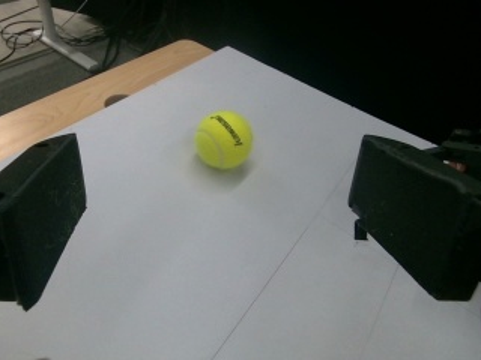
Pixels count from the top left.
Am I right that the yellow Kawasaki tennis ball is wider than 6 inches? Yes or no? No
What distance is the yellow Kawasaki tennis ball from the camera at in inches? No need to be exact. 14 inches
